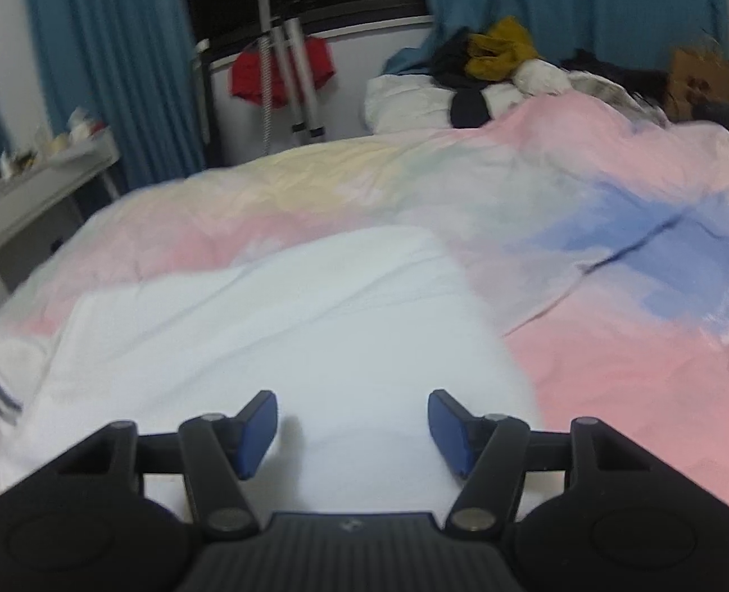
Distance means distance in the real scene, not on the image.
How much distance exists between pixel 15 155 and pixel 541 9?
225.8 cm

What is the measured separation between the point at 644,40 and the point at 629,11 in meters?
0.14

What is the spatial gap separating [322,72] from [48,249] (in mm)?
1514

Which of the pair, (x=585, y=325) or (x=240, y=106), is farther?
(x=240, y=106)

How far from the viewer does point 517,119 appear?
558 millimetres

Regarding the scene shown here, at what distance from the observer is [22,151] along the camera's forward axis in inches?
53.78

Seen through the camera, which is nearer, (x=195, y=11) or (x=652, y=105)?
(x=652, y=105)

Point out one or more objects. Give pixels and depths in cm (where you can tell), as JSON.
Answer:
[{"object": "white dresser", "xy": [9, 222], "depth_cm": 104.1}, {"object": "garment", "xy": [290, 345]}, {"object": "pastel duvet", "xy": [627, 345], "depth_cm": 23.4}]

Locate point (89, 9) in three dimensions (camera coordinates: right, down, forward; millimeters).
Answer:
(-1259, -1346, 1284)

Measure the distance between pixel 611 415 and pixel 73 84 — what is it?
2.30 metres

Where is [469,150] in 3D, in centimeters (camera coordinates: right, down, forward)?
(13.9, -19.3, 52.1)

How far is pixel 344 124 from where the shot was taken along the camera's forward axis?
1.64 metres

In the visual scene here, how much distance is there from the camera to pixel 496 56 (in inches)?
42.69

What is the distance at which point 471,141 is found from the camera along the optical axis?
1.781 ft

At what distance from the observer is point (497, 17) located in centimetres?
125.5

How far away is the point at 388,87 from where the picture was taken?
1.23 meters

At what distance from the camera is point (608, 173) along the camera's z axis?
1.266ft

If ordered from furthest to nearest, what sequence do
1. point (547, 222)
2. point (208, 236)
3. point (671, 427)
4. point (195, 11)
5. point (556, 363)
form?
point (195, 11), point (208, 236), point (547, 222), point (556, 363), point (671, 427)
